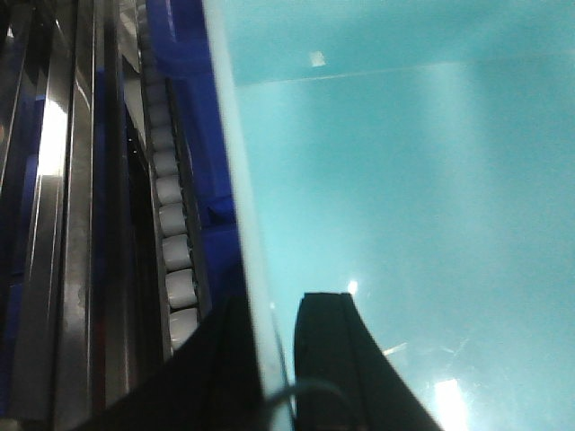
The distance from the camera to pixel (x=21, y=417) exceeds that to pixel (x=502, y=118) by 81 millimetres.
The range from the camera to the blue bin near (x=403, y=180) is 212 millimetres.
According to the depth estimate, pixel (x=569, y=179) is 214 millimetres from the camera.
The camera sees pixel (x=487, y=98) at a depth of 229 millimetres.
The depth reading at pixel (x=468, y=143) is 219 millimetres.
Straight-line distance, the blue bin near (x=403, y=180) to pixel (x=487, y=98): 66 millimetres.
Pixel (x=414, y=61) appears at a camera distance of 225 millimetres.
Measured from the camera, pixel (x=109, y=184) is 419 millimetres away.
